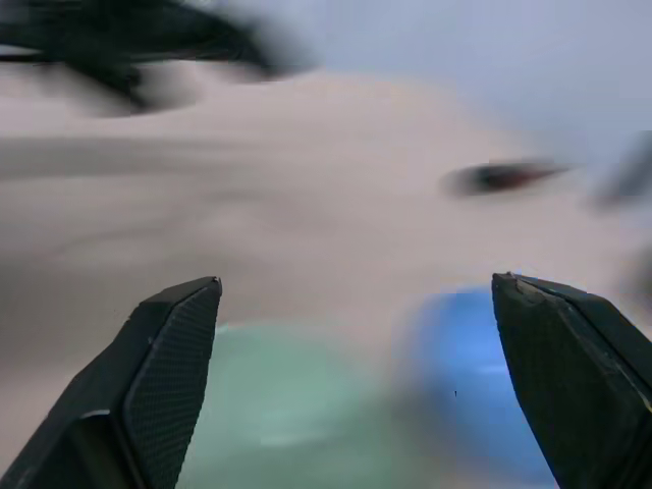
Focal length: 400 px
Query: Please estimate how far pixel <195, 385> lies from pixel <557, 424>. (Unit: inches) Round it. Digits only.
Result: 3
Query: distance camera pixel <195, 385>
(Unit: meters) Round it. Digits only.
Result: 0.08
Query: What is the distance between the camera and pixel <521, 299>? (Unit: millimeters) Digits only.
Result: 86
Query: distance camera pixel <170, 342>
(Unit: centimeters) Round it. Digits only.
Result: 7
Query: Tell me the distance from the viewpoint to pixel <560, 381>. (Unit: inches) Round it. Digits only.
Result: 3
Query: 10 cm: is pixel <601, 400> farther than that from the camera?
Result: No
